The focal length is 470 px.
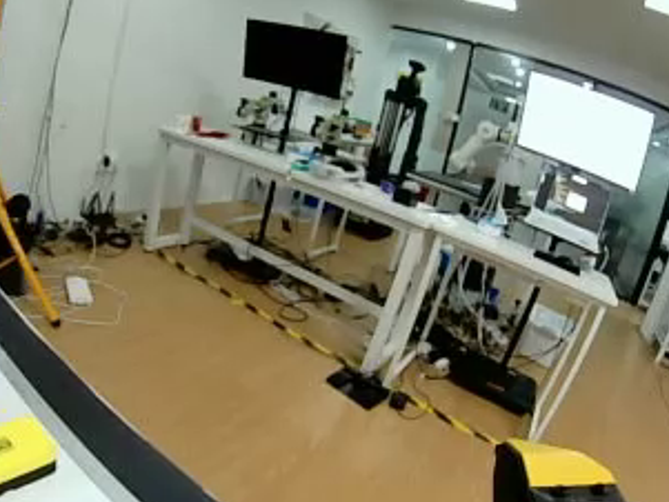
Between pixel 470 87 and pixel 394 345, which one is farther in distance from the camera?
pixel 470 87

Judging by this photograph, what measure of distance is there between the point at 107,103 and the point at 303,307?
1.751 metres

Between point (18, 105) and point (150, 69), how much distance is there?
969 mm

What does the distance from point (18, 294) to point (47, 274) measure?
0.894 feet

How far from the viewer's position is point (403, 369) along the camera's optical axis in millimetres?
2197

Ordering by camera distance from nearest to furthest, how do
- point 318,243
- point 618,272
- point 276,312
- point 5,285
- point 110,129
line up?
point 5,285, point 276,312, point 110,129, point 318,243, point 618,272

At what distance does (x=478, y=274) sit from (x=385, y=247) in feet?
3.837

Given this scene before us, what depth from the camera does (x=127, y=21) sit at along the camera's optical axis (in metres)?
2.479

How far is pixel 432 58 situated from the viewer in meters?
5.586

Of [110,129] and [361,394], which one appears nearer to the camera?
[361,394]

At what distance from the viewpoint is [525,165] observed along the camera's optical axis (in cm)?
279.3

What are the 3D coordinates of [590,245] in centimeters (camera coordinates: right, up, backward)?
(110.1, 2.0, -178.8)

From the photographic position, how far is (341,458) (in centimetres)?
150.7

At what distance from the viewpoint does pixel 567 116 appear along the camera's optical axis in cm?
183.2

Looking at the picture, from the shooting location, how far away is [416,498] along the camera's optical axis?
1409 mm

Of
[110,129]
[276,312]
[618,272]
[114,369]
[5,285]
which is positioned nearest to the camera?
[114,369]

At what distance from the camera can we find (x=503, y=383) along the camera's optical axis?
7.129 feet

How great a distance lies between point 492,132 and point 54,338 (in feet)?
8.606

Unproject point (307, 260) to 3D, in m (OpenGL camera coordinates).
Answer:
(-0.185, -0.069, -3.263)

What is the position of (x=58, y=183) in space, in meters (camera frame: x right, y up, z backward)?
(-1.653, 0.419, -2.468)

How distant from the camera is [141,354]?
1.699 meters

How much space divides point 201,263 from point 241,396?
47.78 inches

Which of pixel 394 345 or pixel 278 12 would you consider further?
pixel 278 12
